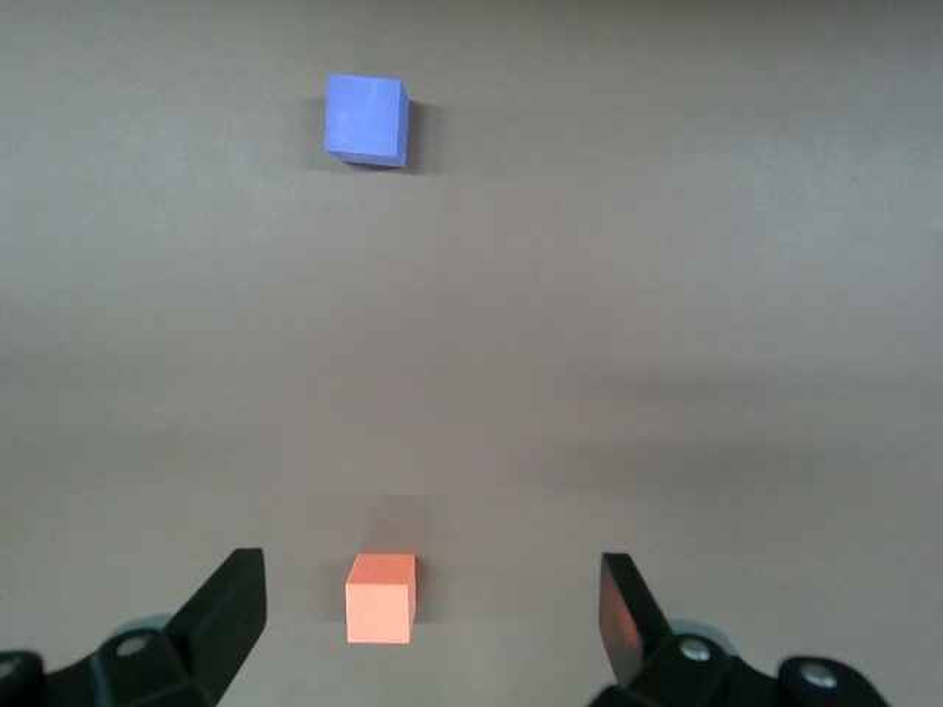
The blue block at (369, 109), relative to the gripper: left side or right side?
Answer:
left
Find the left/right offset of the orange block at (380, 582) relative to the tips of the gripper. Answer in centimetres.
Answer:
left: 7.7
What's the distance from my viewpoint to the blue block at (369, 109)? Answer in centimetres. Number only.
Answer:
46.9
What's the approach-axis offset to the orange block at (380, 582) from the fingertips? Answer in centimetres. Number only.
Answer:
36.4
In the wrist-mounted camera's picture, how far above or below the tool's aim does the orange block at (380, 582) appear? Answer in centimetres.
Answer:
down: 20.2
